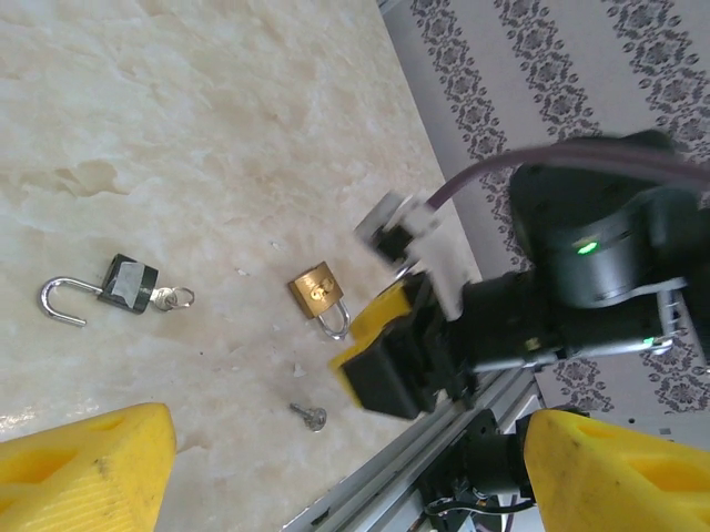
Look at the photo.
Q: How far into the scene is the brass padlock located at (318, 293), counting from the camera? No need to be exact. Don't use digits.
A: forty-one centimetres
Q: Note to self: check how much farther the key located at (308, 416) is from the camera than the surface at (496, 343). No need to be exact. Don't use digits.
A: twelve centimetres
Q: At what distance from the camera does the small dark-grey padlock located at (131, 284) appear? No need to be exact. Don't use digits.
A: twenty-eight centimetres
